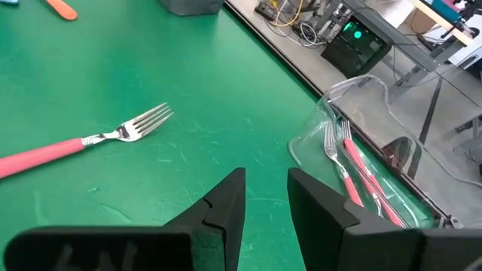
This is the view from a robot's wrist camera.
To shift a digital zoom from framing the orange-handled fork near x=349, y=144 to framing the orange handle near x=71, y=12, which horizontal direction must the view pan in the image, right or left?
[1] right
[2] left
2
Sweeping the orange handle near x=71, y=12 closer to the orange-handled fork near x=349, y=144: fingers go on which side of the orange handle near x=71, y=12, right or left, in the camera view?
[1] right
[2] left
2
